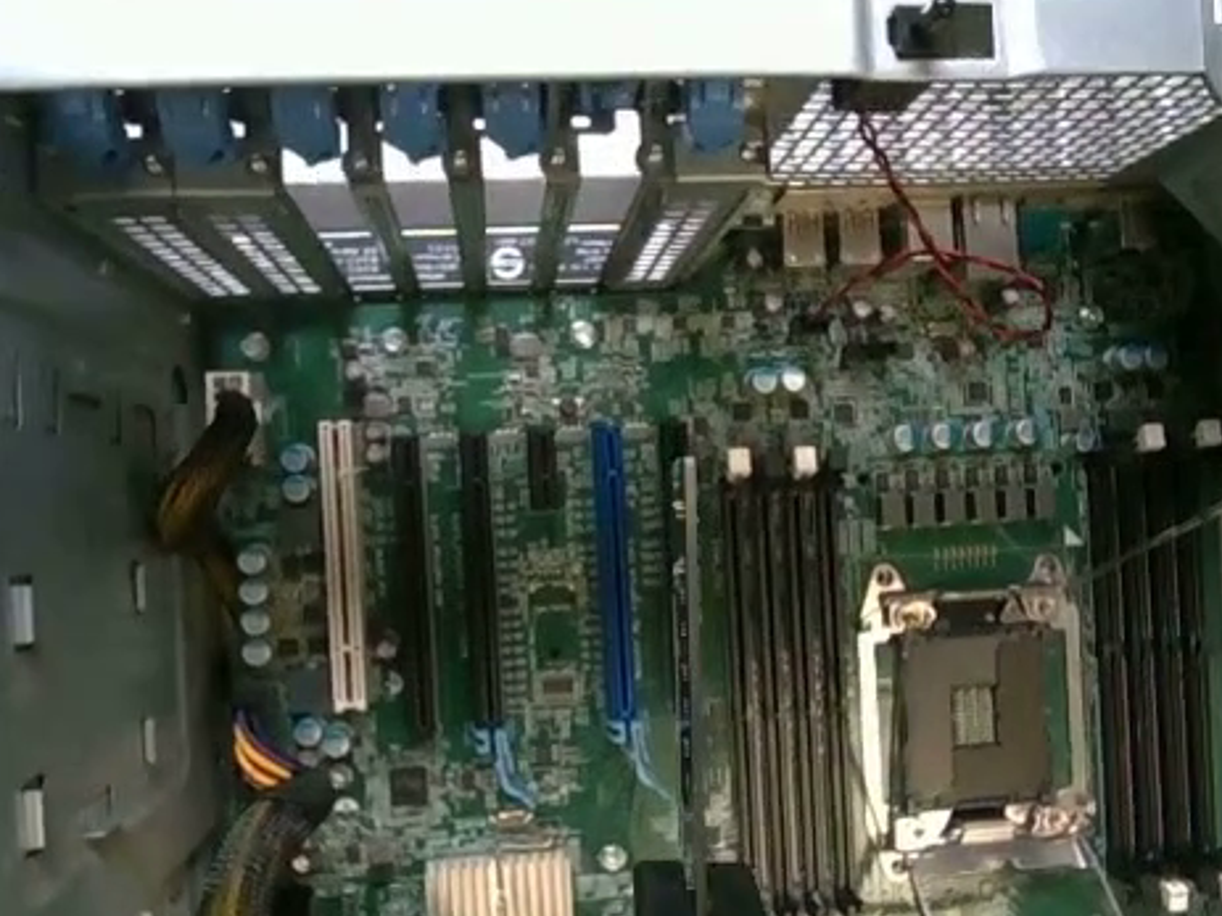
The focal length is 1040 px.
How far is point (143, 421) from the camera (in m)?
0.267
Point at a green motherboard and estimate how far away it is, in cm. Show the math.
Pixel: (867, 442)
Opposite edges: (239, 702), (1094, 637)
Apparent size = sqrt((1094 - 239)**2 + (702 - 637)**2) = 857 px
Actual size ~ 27.5 cm
Distance = focal length * actual size / apparent size = 1040 * 27.5 / 857 = 33.4 cm
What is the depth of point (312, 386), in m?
0.318
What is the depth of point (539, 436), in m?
0.317
